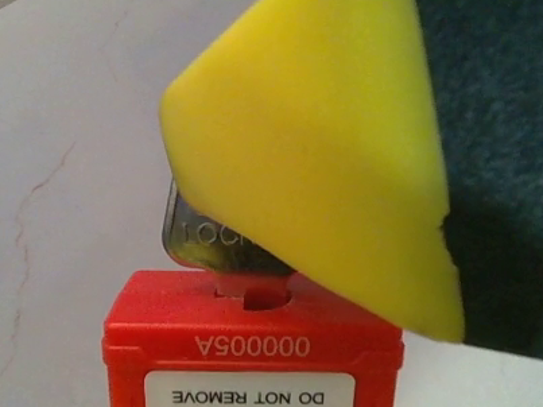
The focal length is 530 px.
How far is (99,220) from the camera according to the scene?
0.316 metres

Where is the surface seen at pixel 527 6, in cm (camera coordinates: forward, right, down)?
(3.6, 1.6, -1.3)

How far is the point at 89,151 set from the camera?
35.6 centimetres

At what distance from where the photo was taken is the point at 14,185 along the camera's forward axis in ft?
1.115

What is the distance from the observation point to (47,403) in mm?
241

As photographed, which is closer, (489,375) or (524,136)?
(524,136)

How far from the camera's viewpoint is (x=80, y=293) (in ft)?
0.925

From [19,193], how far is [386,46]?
341mm

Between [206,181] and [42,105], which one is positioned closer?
[206,181]

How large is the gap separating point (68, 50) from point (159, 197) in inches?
7.63

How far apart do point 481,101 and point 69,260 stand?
29.2 centimetres

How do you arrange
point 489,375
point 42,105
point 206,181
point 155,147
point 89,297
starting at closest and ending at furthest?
point 206,181, point 489,375, point 89,297, point 155,147, point 42,105

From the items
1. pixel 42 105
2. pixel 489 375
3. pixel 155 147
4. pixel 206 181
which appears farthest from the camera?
pixel 42 105

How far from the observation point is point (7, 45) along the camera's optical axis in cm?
45.0

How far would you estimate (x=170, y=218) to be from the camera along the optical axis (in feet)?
0.230

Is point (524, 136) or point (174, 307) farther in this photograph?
point (174, 307)

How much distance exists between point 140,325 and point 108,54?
0.407m

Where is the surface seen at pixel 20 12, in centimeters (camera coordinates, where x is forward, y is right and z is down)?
(48.3, -22.8, -17.3)

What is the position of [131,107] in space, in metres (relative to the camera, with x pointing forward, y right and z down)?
(0.384, -0.101, -0.069)

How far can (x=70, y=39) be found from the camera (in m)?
0.448

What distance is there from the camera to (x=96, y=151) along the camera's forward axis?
0.356m

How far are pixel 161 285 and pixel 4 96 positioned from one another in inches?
15.40
